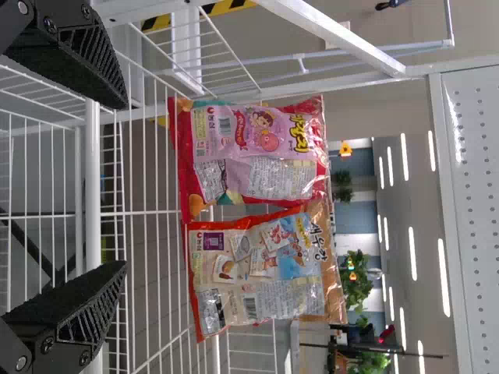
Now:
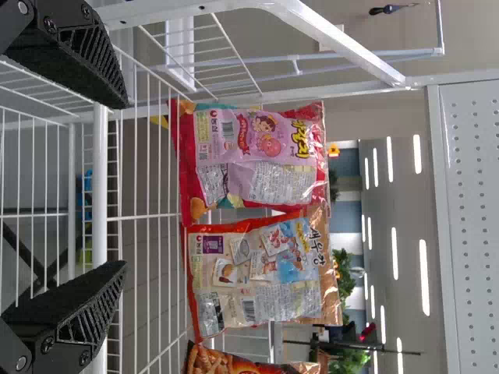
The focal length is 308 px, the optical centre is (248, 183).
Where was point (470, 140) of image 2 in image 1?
[476, 129]
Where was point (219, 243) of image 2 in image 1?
[219, 240]
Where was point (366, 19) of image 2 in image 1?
[372, 15]
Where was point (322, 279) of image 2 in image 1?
[324, 275]
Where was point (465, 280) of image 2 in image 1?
[475, 274]
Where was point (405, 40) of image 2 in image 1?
[414, 34]
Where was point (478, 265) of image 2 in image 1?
[487, 257]
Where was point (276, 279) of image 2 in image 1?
[277, 275]
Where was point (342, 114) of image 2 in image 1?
[351, 112]
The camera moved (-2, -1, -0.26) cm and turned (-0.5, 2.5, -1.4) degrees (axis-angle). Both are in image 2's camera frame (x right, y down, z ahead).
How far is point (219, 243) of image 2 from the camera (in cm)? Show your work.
In image 1: (219, 240)
Lens distortion: small
Without the rotation = (219, 240) rotated by (0.5, -2.5, 1.4) degrees = (204, 237)
Shift in x = 204 - 219 = -15 px
Pixels from centre = 204 - 248 = -44 px
Depth = (focal length * move right - pixels from centre * move ahead) / shift = (308 * (-2) - (-44) * (-0.26)) / (-15) = (-616 - 11.44) / (-15) = -627.44 / (-15) = 41.8 cm
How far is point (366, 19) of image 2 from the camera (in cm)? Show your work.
In image 1: (372, 15)
Lens distortion: small
Without the rotation = (372, 15) rotated by (0.5, -2.5, 1.4) degrees = (361, 17)
Shift in x = 361 - 366 = -5 px, too small to triangulate
Depth by eye ≈ 141.3 cm
